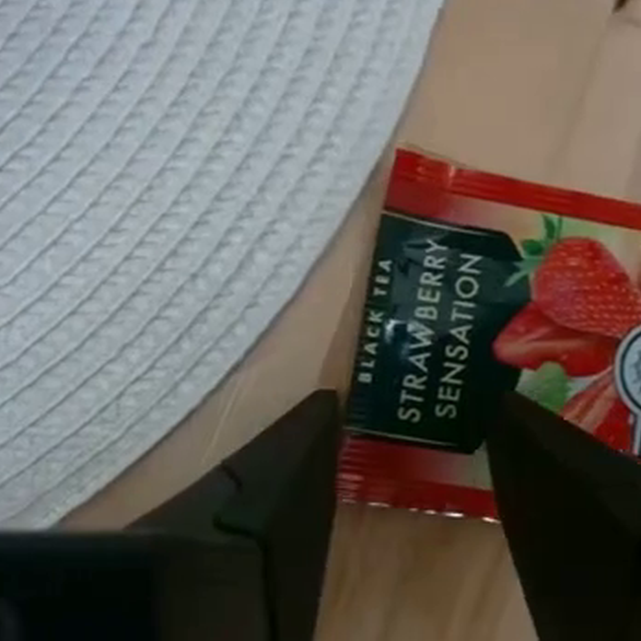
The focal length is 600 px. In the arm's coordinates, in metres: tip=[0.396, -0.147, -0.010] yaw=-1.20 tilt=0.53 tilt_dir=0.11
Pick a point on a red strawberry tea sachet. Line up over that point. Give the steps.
Red strawberry tea sachet: pixel (551, 354)
Spot straight below the gripper: (417, 418)
Offset right in the picture ≈ 0.025 m
Offset up in the picture ≈ 0.012 m
Picture right, in the arm's axes = (cos(yaw), sin(yaw)) = (cos(-1.20), sin(-1.20)) = (0.362, -0.932)
Picture up, in the arm's axes = (-sin(yaw), cos(yaw)) = (0.932, 0.362)
Move = offset right · picture right + offset up · picture up = 0.025 · (0.362, -0.932) + 0.012 · (0.932, 0.362) = (0.020, -0.019) m
Target = tip + move = (0.396, -0.147) + (0.020, -0.019) = (0.416, -0.166) m
Distance to move = √(0.020² + (-0.019)²) = 0.028 m
Lined up to begin with (within 0.02 m)? 0.028 ≥ 0.02, so no
